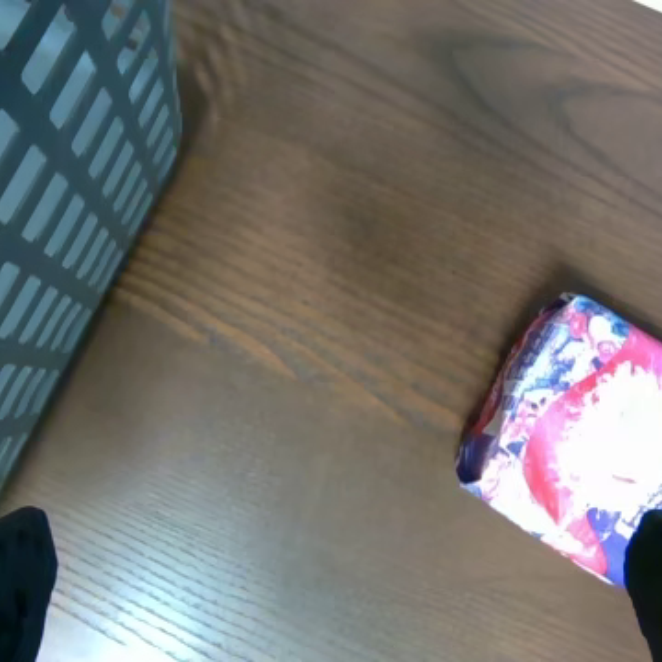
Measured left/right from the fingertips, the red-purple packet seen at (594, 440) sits 13.9 centimeters to the right.
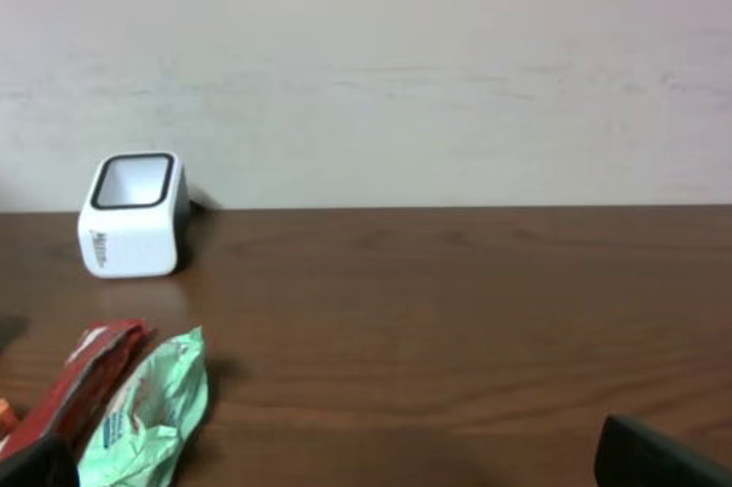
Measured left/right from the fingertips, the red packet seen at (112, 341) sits 15.1 centimeters to the left.
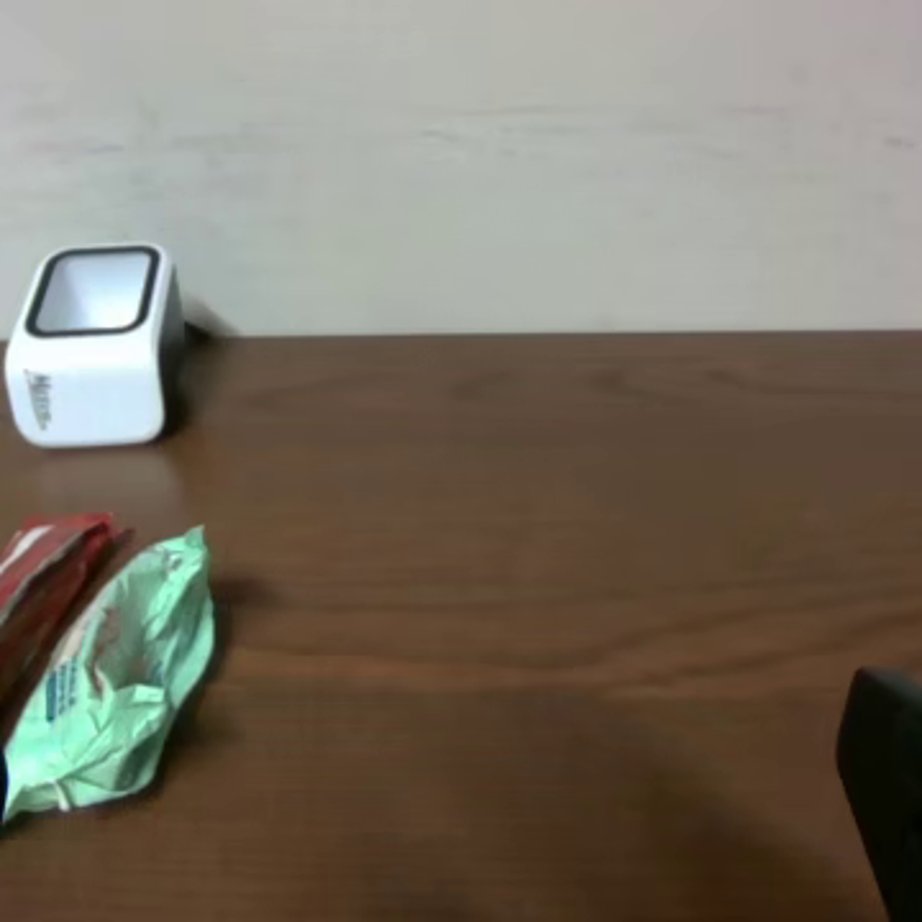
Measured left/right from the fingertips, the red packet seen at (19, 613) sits 15.1 centimeters to the left.
